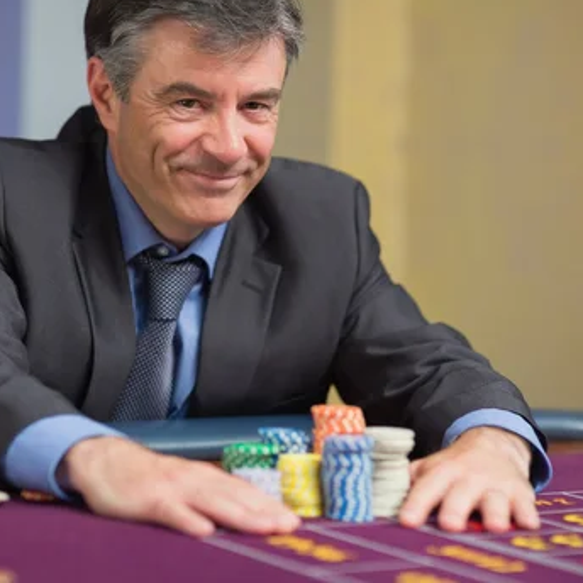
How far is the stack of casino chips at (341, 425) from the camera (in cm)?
196.5
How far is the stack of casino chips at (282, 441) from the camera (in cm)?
193.1
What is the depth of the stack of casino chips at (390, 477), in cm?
183.0
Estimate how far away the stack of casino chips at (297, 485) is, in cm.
180.5
